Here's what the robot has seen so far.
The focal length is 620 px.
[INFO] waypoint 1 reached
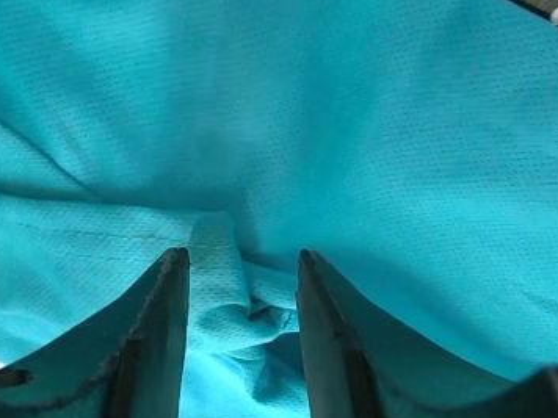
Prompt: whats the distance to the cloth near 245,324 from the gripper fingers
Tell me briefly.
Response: My estimate: 27 mm.

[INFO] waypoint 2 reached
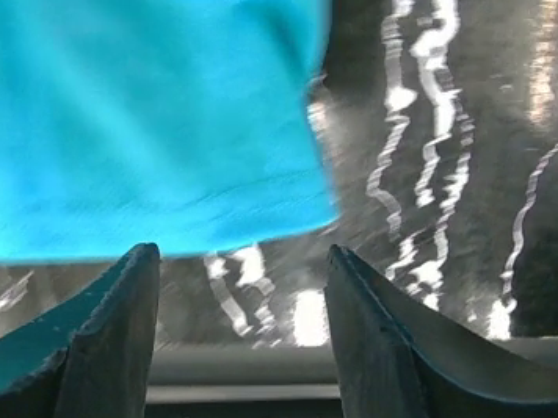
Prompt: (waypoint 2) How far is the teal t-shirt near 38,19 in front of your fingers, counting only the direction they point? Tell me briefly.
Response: Looks like 61 mm.

